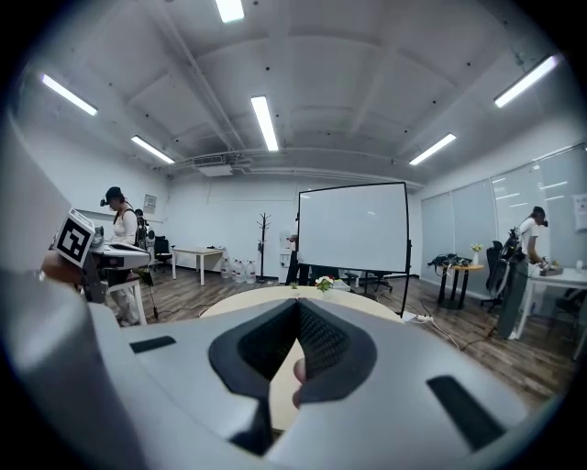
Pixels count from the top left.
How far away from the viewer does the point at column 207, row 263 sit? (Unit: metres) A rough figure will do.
That's 3.59 metres.

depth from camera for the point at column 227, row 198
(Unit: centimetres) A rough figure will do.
The point at column 227, row 198 sits about 373 centimetres away.

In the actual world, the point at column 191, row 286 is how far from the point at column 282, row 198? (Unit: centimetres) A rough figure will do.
approx 306 centimetres

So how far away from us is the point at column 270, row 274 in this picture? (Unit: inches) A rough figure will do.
It's roughly 136 inches from the lens.

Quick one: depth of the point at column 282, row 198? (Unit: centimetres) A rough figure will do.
Depth: 368 centimetres.

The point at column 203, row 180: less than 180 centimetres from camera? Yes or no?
no

